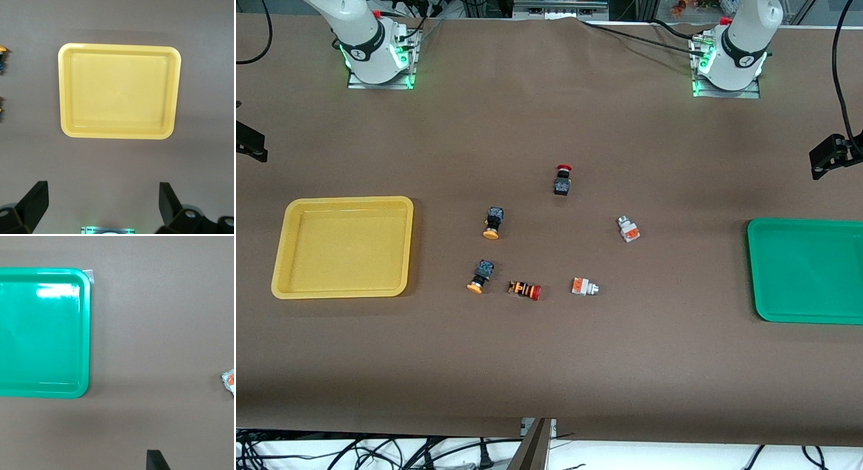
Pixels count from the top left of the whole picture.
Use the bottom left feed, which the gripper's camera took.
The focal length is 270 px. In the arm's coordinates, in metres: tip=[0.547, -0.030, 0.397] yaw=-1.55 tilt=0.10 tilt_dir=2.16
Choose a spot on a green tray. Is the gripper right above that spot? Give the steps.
Green tray: pixel (12, 332)
Where the gripper would land: (97, 357)
Error right in the image ~ -0.181 m
Error up in the image ~ 0.058 m
Image right, in the arm's axes = (cos(yaw), sin(yaw)) = (cos(-1.55), sin(-1.55)) = (0.021, -1.000)
Image up, in the arm's axes = (-sin(yaw), cos(yaw)) = (1.000, 0.021)
Move = error right * image right + error up * image up = -0.181 * (0.021, -1.000) + 0.058 * (1.000, 0.021) = (0.054, 0.182) m
Target = tip + move = (0.547, -0.030) + (0.054, 0.182) = (0.601, 0.152) m
Length of the move = sqrt(0.054**2 + 0.182**2) = 0.190 m
Lined up (within 0.02 m)? 0.190 >= 0.02, so no
